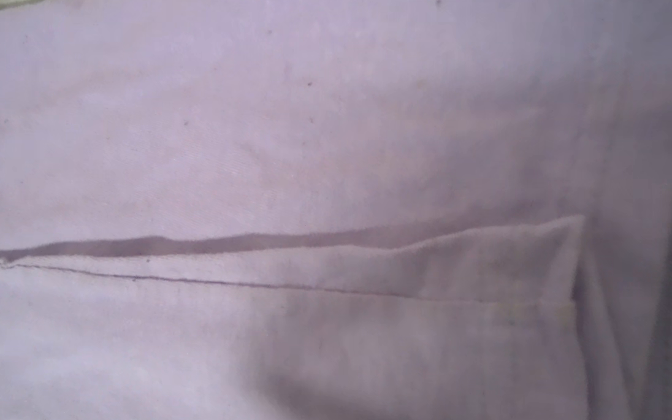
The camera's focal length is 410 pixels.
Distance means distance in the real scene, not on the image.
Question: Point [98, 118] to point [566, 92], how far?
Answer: 16.3cm

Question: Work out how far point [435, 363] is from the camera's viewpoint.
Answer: 10.0cm

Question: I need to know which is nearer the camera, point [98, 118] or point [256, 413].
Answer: Point [256, 413]

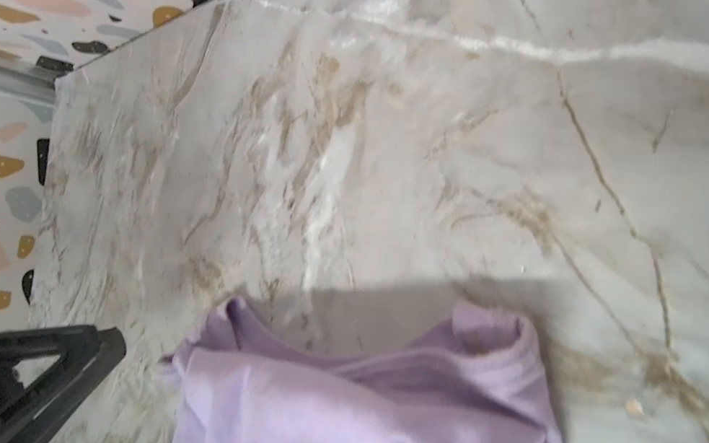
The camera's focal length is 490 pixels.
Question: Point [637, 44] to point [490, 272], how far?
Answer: 9.4cm

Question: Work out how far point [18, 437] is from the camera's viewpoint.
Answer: 27.5cm

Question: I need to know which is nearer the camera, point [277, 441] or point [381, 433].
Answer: Point [381, 433]

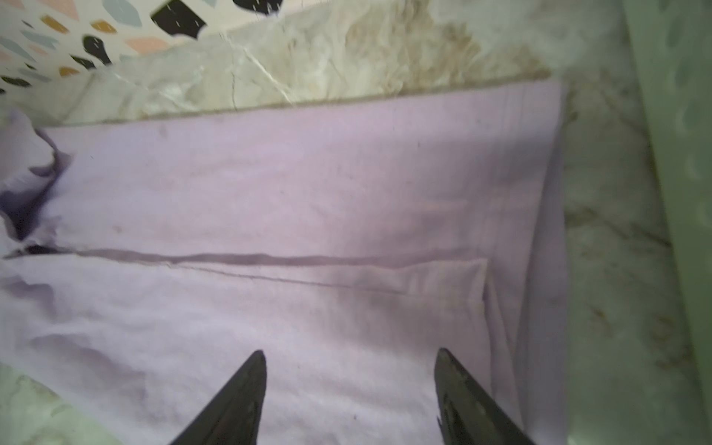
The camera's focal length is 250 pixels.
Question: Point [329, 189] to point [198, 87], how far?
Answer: 16.9cm

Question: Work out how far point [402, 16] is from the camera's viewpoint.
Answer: 15.8cm

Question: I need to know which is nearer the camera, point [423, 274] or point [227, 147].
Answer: Point [423, 274]

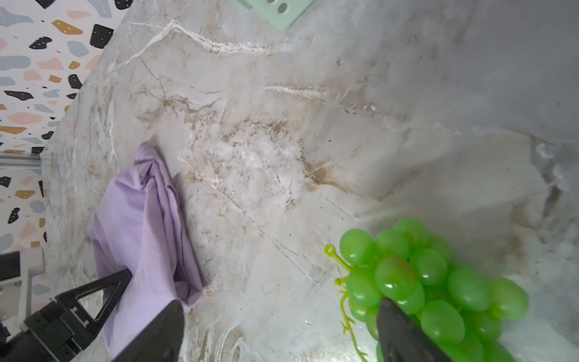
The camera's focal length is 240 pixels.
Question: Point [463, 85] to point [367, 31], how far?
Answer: 7.6cm

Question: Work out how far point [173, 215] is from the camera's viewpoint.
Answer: 30.2cm

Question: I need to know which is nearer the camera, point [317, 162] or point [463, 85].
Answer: Point [463, 85]

